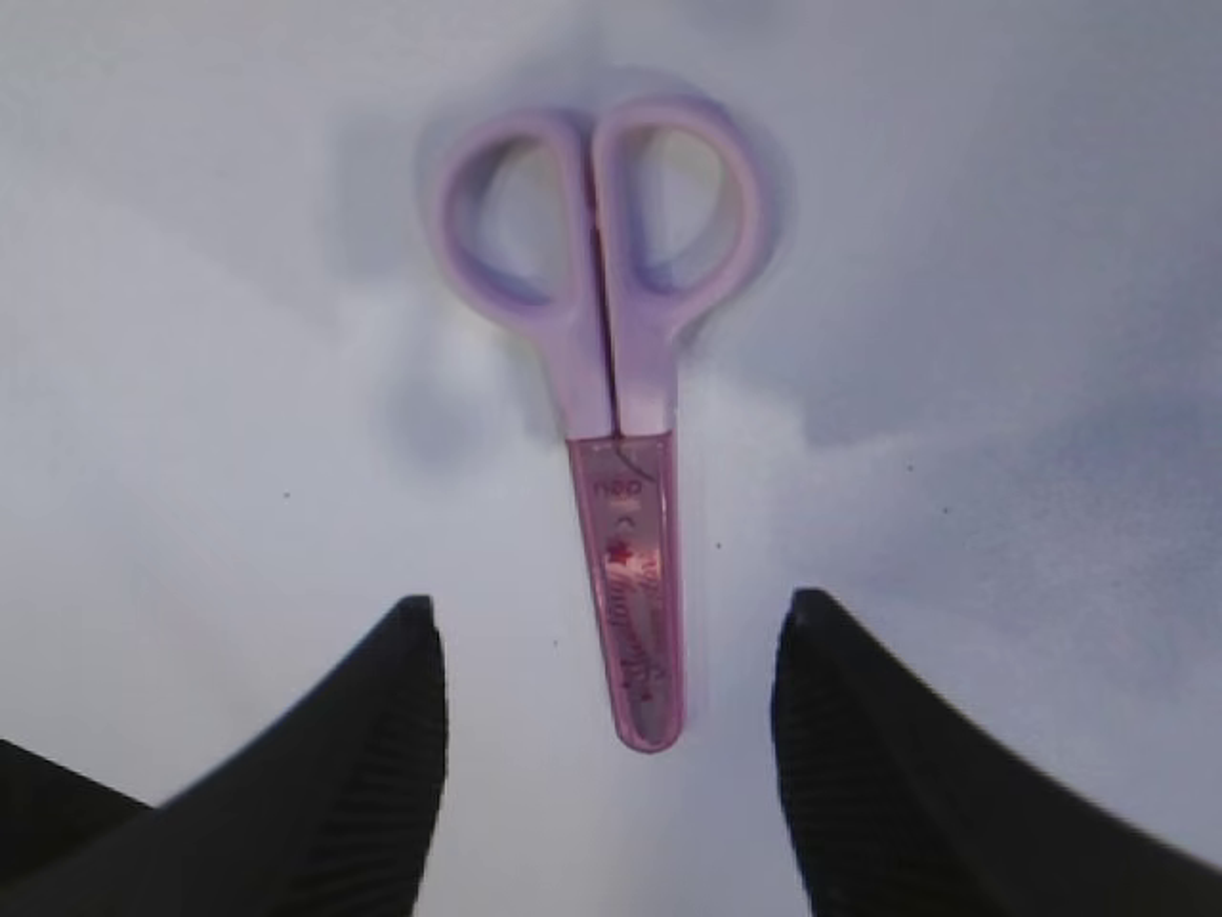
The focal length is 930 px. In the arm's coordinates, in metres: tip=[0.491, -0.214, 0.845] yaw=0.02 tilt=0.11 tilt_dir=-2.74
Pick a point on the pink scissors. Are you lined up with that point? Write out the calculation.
Pink scissors: pixel (606, 402)
Going straight down, the gripper lands at: (626, 453)
Error right in the image ≈ -0.004 m
Error up in the image ≈ 0.009 m
Image right, in the arm's axes = (cos(yaw), sin(yaw)) = (cos(0.02), sin(0.02)) = (1.000, 0.020)
Image up, in the arm's axes = (-sin(yaw), cos(yaw)) = (-0.020, 1.000)
Move = error right × image right + error up × image up = -0.004 × (1.000, 0.020) + 0.009 × (-0.020, 1.000) = (-0.004, 0.009) m
Target = tip + move = (0.491, -0.214) + (-0.004, 0.009) = (0.487, -0.205) m
Length of the move = √((-0.004)² + 0.009²) = 0.010 m
Lined up (within 0.02 m)? 0.010 < 0.02, so yes
